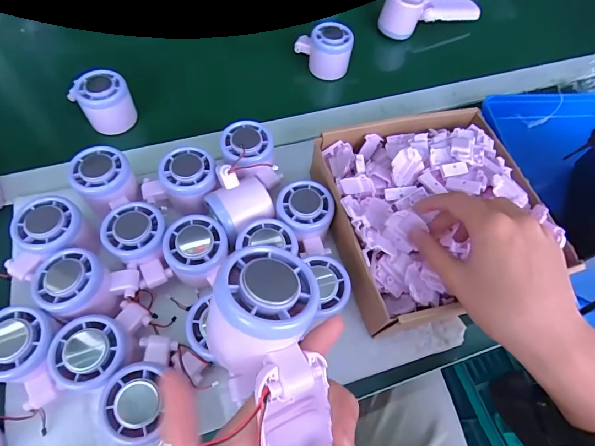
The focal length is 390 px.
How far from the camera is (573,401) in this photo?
241mm

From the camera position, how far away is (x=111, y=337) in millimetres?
306

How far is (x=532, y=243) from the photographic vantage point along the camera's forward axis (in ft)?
0.869

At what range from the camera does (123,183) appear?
0.382 m

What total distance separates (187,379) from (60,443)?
0.115 m

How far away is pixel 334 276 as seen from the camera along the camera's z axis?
13.26 inches

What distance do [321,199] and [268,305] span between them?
196mm

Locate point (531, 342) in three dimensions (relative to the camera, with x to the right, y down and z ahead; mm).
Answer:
(151, 77, 251)

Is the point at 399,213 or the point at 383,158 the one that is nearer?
the point at 399,213

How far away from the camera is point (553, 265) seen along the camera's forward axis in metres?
0.267

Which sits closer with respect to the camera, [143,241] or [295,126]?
[143,241]

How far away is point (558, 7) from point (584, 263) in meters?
1.307

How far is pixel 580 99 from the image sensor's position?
0.499 meters

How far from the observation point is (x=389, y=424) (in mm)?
470

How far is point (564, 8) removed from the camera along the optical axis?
1.275m

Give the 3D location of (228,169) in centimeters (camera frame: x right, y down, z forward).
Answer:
(-6.5, -5.1, 36.7)

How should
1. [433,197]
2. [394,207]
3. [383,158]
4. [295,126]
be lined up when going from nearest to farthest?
[433,197], [394,207], [383,158], [295,126]

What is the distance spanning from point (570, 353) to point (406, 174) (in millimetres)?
198

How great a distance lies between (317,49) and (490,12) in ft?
2.826

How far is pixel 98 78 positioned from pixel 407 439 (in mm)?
551

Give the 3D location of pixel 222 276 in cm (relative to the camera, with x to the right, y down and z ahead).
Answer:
(-3.8, 2.7, 19.9)

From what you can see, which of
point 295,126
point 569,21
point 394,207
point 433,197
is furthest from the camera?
point 569,21
